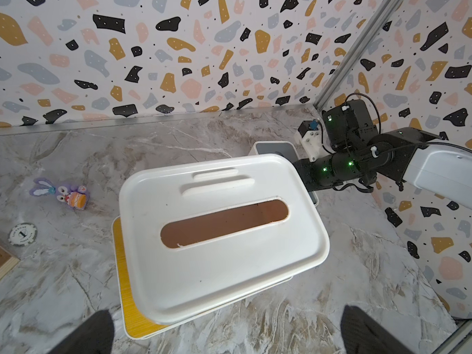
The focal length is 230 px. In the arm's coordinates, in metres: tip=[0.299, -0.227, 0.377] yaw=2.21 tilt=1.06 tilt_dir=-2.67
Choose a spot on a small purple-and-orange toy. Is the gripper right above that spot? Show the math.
Small purple-and-orange toy: pixel (72, 194)
Where the gripper would land: (169, 341)
Gap right in the picture ~ -0.208 m
Gap up in the picture ~ 0.217 m
Picture right, in the arm's axes = (cos(yaw), sin(yaw)) = (cos(2.21), sin(2.21)) = (-0.597, 0.803)
Picture up, in the arm's axes = (-sin(yaw), cos(yaw)) = (-0.803, -0.597)
Move = gap right * picture right + gap up * picture up = -0.208 * (-0.597, 0.803) + 0.217 * (-0.803, -0.597) = (-0.050, -0.297) m
Target = tip + move = (0.299, -0.227) + (-0.050, -0.297) = (0.249, -0.524) m
Length of the move = sqrt((-0.050)**2 + (-0.297)**2) = 0.301 m
Lined up (within 0.02 m)? 0.301 >= 0.02, so no
